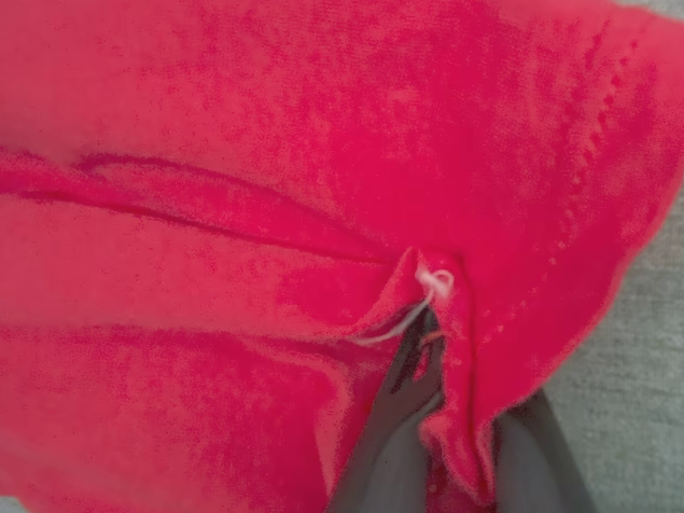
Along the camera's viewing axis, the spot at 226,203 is 11.5cm out.
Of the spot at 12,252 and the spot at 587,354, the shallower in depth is the spot at 587,354.
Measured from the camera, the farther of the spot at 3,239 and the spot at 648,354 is the spot at 3,239.
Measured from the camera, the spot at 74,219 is 13.4cm away.
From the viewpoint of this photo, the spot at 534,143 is 8.1cm away.
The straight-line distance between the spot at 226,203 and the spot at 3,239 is 6.3cm.
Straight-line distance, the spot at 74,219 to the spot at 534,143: 10.6cm.
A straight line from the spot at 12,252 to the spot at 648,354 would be 14.3cm long.
